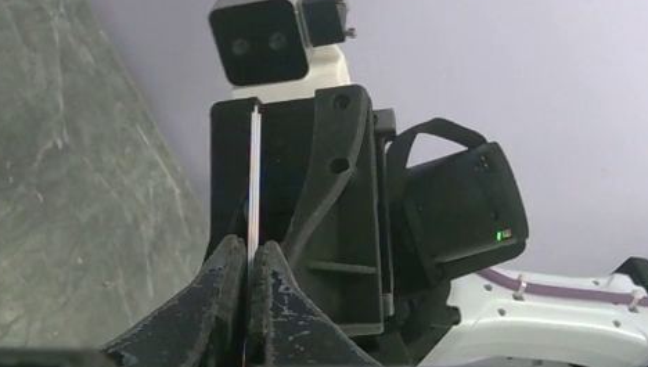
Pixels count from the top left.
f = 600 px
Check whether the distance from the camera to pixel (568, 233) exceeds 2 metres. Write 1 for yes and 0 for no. 0
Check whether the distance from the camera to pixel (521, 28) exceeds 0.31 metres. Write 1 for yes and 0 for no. 1
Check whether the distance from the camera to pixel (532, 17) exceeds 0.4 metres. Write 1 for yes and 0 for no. 1
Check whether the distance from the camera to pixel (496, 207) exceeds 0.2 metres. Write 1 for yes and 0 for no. 1
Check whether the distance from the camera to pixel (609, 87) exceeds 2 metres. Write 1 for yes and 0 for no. 0
